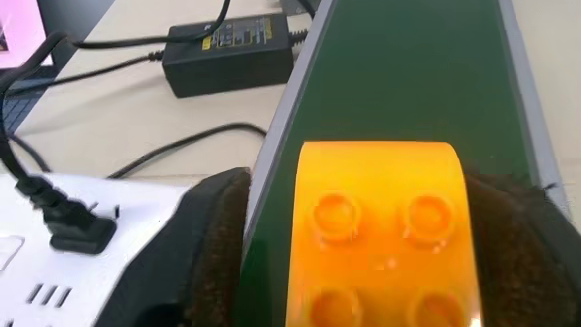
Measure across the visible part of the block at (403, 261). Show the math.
Actual span: about 3.5 cm
Opposite edges: (290, 261), (476, 261)
Span in pixels = 476 - 290 = 186 px
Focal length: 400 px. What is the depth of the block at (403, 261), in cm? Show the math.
Depth = focal length * actual span / span in pixels = 400 * 3.5 / 186 = 7.5 cm
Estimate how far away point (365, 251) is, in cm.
7.6
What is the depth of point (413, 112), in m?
0.152
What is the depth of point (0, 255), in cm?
19.1
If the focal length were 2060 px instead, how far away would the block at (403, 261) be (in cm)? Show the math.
Depth = focal length * actual span / span in pixels = 2060 * 3.5 / 186 = 38.8 cm
